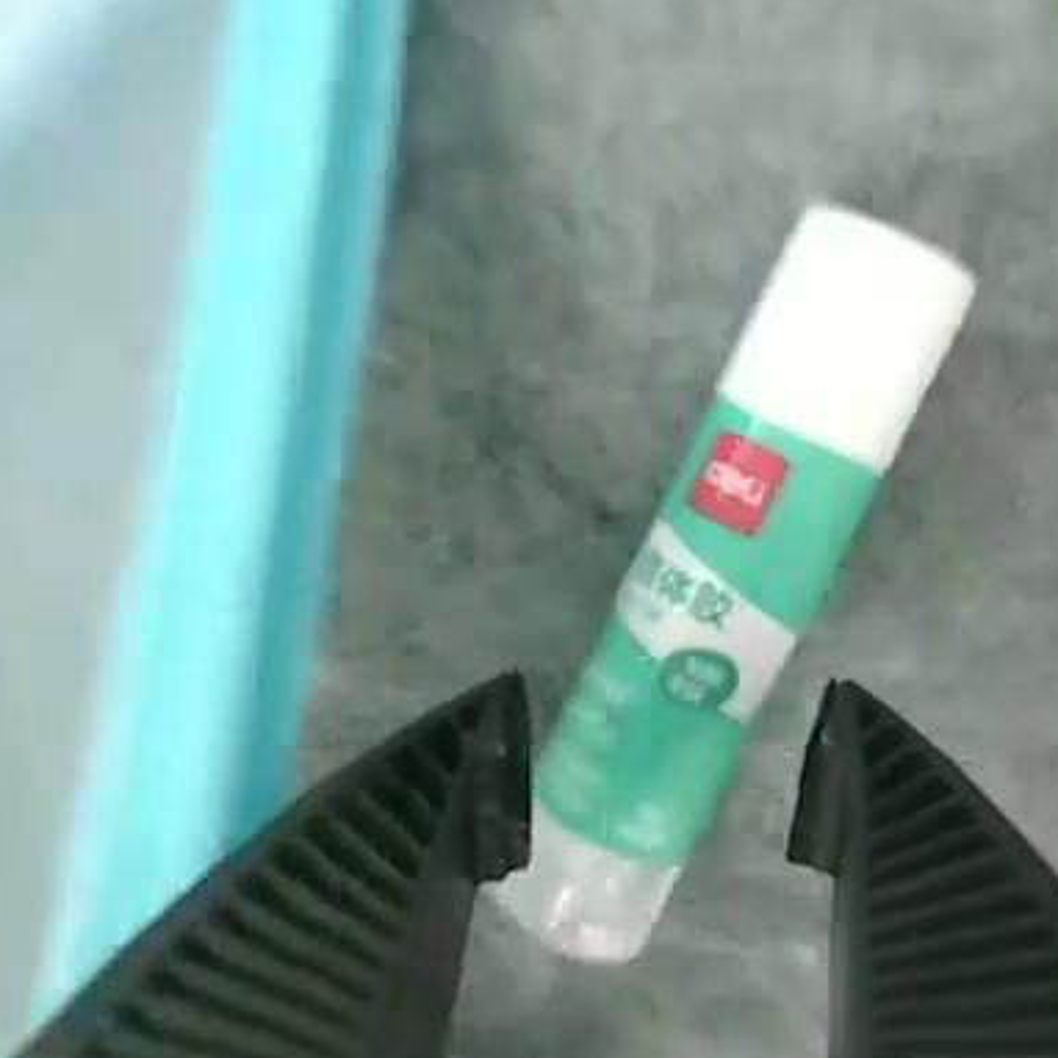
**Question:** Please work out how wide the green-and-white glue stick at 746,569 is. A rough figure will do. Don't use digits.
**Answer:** Twenty millimetres

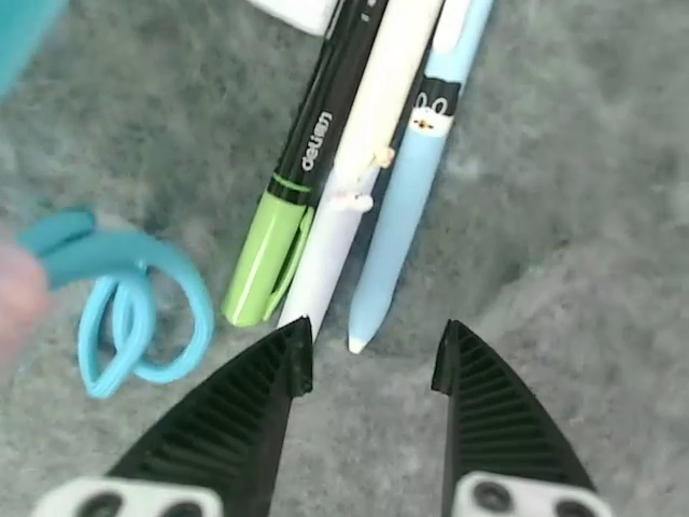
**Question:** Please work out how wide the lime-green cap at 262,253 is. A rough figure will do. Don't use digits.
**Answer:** Fifteen millimetres

